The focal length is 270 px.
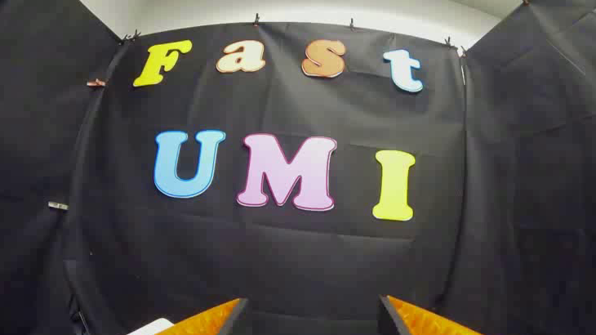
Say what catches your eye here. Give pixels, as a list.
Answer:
- tank [144, 332]

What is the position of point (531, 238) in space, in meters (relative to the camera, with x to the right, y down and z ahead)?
(0.722, 0.233, 0.569)

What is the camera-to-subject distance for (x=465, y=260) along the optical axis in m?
0.804

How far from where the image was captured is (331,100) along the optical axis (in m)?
1.126

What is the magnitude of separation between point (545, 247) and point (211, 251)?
114.0cm

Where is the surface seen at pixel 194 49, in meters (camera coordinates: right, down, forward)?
(-0.589, -0.775, 1.304)

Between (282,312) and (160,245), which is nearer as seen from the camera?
(282,312)

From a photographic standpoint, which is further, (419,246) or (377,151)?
(377,151)

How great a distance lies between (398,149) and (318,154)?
0.320 meters

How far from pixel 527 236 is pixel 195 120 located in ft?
4.503

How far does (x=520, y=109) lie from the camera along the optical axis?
0.717 meters

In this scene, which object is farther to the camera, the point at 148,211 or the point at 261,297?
the point at 148,211

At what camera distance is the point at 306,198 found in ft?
3.143

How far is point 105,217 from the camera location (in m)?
0.984

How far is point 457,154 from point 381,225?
0.494 m

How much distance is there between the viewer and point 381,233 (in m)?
0.902

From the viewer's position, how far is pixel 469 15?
1211 mm

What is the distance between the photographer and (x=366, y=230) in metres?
0.907
